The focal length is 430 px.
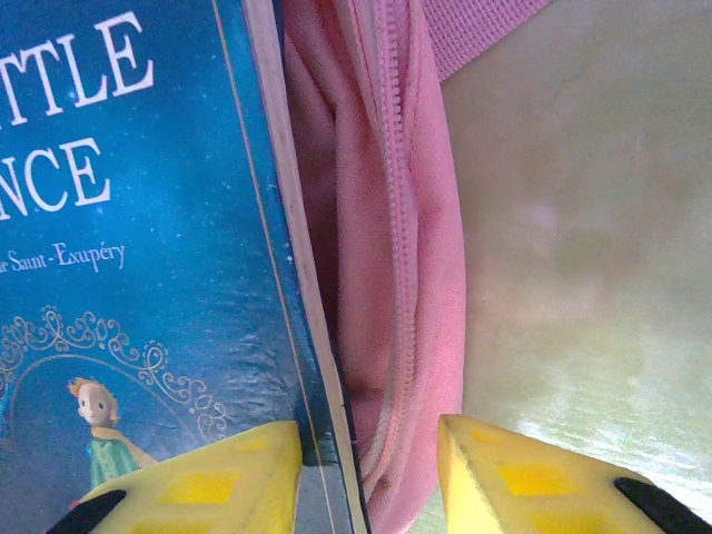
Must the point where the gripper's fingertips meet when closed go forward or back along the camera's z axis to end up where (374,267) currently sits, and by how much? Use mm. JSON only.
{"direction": "forward", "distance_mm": 20}

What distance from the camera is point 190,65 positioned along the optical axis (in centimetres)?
7.9

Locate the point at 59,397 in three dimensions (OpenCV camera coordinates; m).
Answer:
(-0.081, 0.035, 0.115)

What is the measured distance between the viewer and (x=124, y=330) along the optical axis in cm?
10.3

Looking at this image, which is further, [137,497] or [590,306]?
[590,306]

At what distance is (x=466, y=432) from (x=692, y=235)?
2.71 inches

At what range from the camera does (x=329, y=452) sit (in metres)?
0.092

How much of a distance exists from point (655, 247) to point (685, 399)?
3.8 centimetres

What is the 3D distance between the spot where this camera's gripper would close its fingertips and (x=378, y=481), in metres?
0.033

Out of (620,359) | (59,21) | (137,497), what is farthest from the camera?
(620,359)

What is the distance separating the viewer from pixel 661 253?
101mm

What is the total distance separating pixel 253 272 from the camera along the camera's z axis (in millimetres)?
87

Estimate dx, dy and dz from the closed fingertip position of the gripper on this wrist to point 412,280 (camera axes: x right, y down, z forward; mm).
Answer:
(11, -33, 8)

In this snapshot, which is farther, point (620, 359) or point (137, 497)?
point (620, 359)

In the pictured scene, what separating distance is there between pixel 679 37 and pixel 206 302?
0.377 ft

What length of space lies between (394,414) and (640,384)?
0.208ft

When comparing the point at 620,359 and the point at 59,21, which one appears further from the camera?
the point at 620,359

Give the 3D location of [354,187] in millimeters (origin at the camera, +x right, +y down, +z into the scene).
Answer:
(-1, -21, 112)

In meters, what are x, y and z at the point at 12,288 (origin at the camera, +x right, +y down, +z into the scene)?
(-0.088, 0.005, 0.109)

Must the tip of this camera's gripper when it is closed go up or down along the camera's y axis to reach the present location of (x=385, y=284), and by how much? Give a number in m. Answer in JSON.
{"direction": "up", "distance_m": 0.032}

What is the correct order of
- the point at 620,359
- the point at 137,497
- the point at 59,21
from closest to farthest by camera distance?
the point at 137,497, the point at 59,21, the point at 620,359

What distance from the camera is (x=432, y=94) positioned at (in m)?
0.097

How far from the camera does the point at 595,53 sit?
3.92 inches

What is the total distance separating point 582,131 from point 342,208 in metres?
0.062

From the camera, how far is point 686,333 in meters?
0.101

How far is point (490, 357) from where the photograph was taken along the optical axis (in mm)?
132
